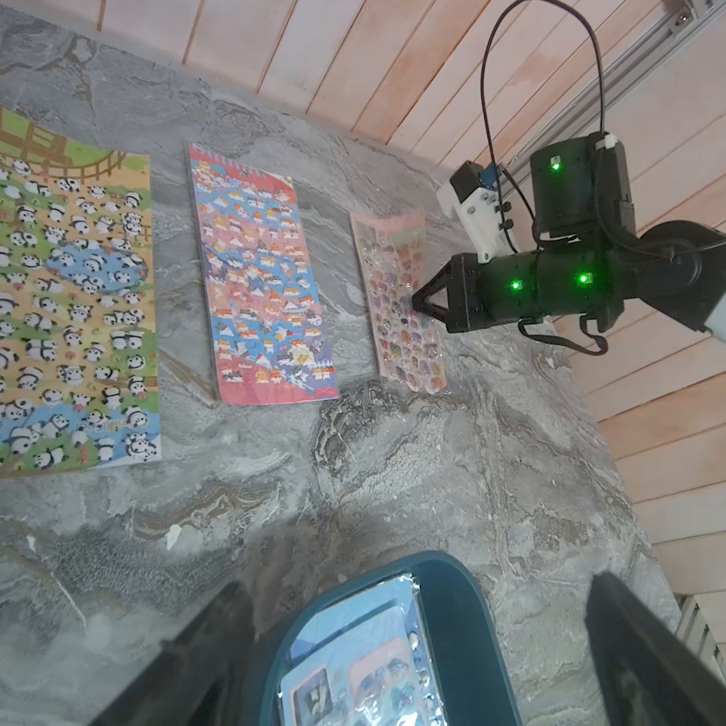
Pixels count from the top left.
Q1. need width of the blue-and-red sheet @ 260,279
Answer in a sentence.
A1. The width of the blue-and-red sheet @ 260,279 is 3.6 in.

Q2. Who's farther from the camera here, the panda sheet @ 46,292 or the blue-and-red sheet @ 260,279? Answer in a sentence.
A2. Of the two, the panda sheet @ 46,292 and the blue-and-red sheet @ 260,279, the farther is the blue-and-red sheet.

